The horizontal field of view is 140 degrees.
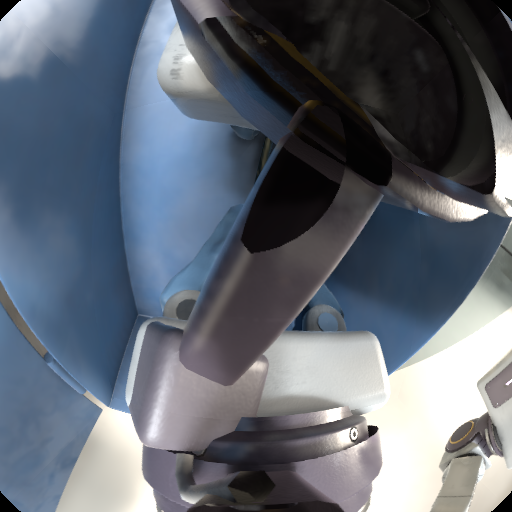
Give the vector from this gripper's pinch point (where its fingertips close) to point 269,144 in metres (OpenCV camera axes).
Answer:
(0.010, -0.052, 0.002)

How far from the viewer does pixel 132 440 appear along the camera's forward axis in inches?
7.83

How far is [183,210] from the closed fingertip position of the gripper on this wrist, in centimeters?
6.4

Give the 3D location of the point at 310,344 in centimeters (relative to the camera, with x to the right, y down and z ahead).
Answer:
(1.4, 2.3, 5.0)

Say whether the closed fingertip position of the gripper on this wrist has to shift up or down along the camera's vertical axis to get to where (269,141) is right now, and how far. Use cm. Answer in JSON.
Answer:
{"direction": "up", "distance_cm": 5.4}

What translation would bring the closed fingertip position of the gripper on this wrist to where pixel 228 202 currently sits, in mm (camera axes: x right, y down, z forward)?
(-20, -19, 30)

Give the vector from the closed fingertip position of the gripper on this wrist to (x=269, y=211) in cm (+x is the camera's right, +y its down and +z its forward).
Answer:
(0.3, 1.5, -9.5)

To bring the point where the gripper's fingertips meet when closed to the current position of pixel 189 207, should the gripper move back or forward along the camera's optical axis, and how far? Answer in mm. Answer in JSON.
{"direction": "forward", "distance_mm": 30}

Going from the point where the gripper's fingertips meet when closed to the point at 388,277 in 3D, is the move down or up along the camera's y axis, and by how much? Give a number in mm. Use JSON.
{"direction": "down", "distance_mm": 35}

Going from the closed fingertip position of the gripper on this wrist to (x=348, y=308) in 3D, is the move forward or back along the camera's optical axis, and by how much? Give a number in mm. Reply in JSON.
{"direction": "forward", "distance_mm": 34}

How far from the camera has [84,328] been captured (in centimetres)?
10.1

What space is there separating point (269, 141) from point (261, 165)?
17 millimetres

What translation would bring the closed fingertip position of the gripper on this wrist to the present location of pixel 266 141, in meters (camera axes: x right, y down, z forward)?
(0.008, -0.054, 0.001)

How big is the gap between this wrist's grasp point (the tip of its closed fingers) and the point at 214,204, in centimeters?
4.6

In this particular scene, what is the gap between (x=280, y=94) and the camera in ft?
0.058

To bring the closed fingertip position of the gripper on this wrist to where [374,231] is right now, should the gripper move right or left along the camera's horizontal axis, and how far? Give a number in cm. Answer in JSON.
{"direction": "right", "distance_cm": 8.8}

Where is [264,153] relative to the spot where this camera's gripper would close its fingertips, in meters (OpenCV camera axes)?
(0.006, -0.047, 0.006)

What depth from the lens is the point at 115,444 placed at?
157 millimetres
